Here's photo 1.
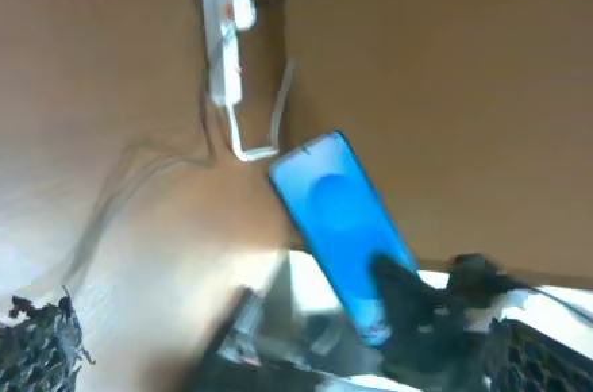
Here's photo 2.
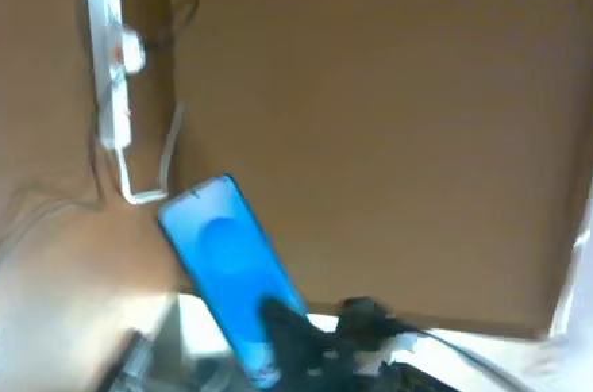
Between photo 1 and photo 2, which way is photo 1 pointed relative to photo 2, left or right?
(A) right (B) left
(B) left
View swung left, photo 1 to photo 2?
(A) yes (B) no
(B) no
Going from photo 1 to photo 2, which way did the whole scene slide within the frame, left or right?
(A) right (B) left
(B) left
